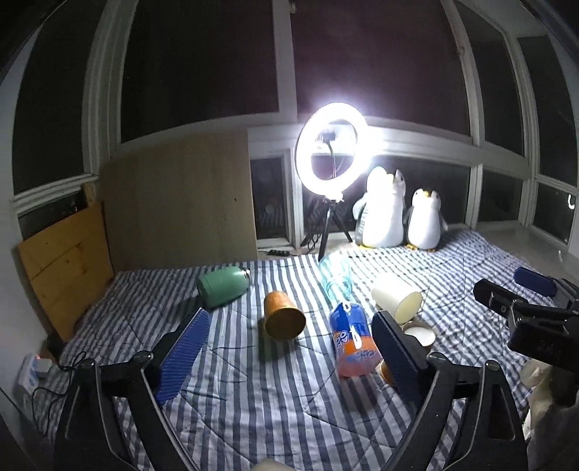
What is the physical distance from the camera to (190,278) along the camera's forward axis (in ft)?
1.981

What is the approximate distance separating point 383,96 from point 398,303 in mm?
754

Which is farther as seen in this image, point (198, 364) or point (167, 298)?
point (167, 298)

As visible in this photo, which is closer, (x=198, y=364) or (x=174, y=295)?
(x=198, y=364)

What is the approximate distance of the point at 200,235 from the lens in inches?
25.72

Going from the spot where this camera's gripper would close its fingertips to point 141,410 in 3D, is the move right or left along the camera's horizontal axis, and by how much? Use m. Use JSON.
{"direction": "left", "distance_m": 0.045}

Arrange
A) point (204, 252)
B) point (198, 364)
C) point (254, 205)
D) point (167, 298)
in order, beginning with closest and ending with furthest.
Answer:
point (198, 364)
point (167, 298)
point (204, 252)
point (254, 205)

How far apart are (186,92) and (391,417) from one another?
972 mm

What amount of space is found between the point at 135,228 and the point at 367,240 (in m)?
0.803

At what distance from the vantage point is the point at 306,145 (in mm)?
504

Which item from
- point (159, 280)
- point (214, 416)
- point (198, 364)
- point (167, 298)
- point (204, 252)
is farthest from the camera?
point (204, 252)

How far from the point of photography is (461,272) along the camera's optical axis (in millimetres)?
512

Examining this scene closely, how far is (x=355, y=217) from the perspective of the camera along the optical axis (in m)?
0.754

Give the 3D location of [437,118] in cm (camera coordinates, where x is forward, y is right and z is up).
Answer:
(69.6, 64.1, 56.1)

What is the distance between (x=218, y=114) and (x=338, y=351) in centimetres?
73.3

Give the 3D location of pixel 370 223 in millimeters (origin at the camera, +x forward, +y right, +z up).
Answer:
(728, 272, 81)

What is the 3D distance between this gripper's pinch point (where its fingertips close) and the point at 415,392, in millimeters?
87

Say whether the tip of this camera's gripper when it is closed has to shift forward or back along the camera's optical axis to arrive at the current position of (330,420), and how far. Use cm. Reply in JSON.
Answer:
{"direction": "forward", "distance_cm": 9.9}

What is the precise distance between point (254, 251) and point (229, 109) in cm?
47.8

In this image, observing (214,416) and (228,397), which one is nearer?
(214,416)

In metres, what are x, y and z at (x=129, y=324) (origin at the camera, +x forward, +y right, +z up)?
(0.406, -0.386, -0.185)

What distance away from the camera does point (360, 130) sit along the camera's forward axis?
570 millimetres

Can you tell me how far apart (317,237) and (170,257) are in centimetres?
52.8

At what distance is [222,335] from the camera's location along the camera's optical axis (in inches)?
15.72

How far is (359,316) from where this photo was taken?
34.7cm

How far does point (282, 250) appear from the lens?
763 mm

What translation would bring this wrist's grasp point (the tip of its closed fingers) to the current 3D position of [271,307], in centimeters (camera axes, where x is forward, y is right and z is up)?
(25.4, -3.3, -7.2)
